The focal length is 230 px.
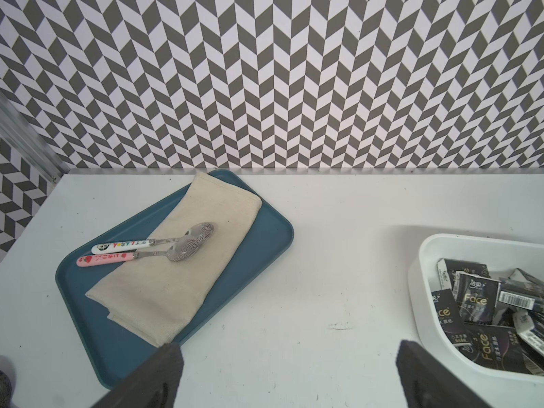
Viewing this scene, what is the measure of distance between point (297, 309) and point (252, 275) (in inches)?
3.17

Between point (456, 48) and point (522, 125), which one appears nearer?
point (456, 48)

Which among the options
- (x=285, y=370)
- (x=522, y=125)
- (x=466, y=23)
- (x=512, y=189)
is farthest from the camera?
(x=512, y=189)

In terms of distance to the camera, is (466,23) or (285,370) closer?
(285,370)

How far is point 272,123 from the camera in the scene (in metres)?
0.419

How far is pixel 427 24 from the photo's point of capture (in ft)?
1.059

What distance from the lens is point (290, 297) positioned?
32.9cm

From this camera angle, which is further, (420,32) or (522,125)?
(522,125)

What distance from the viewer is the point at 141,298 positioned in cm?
30.9

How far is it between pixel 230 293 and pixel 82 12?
1.326 ft

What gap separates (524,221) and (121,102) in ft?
2.478

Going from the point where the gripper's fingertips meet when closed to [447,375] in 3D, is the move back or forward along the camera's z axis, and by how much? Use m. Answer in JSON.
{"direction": "back", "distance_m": 0.030}

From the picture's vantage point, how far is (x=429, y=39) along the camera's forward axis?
33.6 cm

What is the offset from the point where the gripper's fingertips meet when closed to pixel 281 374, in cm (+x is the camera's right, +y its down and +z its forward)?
(1.2, 14.3, 18.0)

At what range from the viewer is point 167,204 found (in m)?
0.419

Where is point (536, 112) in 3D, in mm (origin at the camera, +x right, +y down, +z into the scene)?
(477, -156, 419)

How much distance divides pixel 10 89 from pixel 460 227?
31.34 inches

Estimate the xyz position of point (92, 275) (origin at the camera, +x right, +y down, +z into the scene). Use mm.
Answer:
(-274, 102, 340)

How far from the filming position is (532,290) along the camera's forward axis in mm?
299

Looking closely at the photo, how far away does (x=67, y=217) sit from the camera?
408 millimetres

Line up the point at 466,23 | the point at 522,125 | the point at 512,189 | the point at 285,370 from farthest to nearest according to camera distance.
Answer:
the point at 512,189 → the point at 522,125 → the point at 466,23 → the point at 285,370

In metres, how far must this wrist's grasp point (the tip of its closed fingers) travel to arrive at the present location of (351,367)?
0.251

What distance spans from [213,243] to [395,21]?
39.6cm

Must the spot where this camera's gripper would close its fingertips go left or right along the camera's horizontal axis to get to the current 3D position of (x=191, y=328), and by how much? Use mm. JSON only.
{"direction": "left", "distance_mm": 107}

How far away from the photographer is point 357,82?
37.5 cm

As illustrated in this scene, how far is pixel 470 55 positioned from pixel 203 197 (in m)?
0.472

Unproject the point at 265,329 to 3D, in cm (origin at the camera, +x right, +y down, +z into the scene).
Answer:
(-0.9, 15.9, 30.3)
